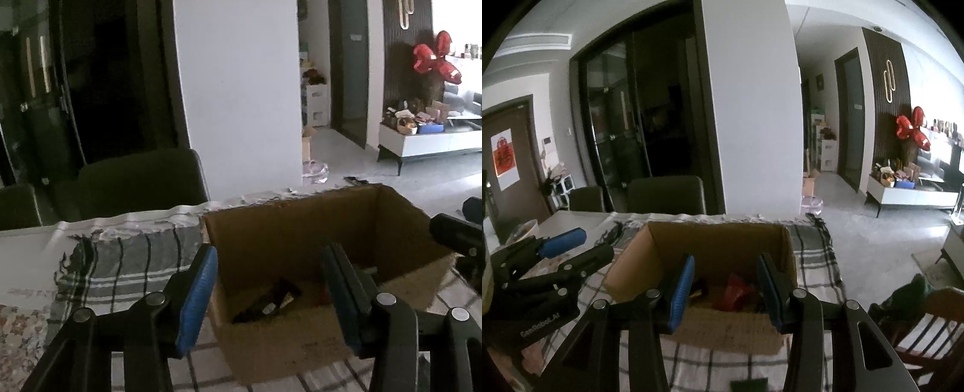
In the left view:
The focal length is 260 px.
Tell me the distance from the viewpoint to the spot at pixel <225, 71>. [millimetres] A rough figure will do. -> Around 1138 millimeters.
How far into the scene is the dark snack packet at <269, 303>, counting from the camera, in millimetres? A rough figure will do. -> Looks like 322 millimeters.
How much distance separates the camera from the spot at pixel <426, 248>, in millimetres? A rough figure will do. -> That's 227 millimeters.
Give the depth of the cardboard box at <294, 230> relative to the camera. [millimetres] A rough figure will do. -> Close to 306 millimeters.
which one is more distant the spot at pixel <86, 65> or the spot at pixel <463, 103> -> The farther one is the spot at pixel <463, 103>.
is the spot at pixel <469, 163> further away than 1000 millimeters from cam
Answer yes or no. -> Yes.
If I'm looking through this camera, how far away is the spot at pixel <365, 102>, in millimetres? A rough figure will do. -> 2461 millimeters or so.
